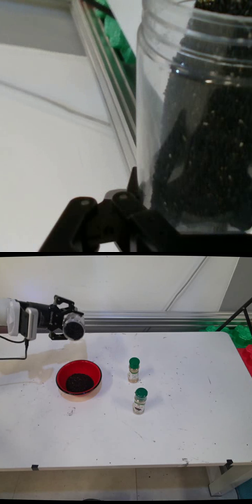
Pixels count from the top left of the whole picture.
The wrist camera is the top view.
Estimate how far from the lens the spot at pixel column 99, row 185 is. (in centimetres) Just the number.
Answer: 64
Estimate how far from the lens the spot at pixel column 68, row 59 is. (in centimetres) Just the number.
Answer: 87
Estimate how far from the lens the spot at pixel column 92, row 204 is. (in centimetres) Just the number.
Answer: 13
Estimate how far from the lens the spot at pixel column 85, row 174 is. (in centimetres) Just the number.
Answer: 64
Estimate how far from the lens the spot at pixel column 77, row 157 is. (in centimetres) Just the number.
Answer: 66
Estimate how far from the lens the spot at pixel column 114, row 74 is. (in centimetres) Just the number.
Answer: 79
